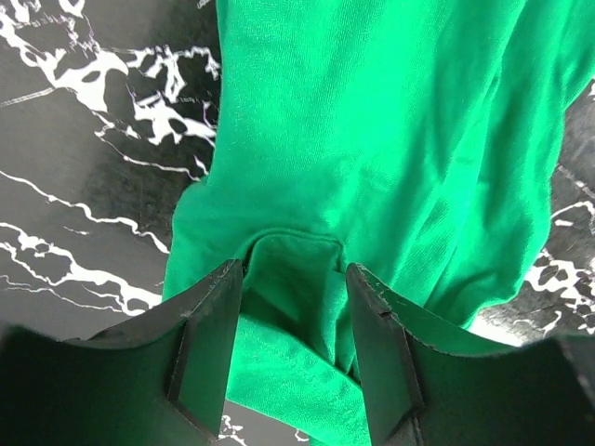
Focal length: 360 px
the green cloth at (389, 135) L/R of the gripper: right
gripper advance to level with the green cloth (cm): 5
